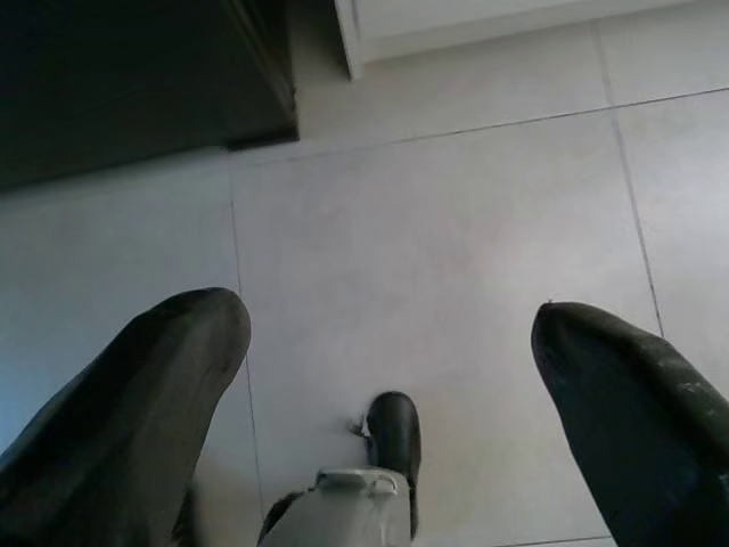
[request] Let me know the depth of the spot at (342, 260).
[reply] About 25.8 in
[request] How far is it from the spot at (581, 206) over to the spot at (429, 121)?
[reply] About 9.5 in
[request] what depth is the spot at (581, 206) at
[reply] About 25.1 in
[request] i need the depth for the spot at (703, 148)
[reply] About 24.7 in
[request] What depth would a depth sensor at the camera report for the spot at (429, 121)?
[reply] About 26.0 in
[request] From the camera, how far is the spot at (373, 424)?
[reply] About 24.2 in
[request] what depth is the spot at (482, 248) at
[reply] About 25.2 in
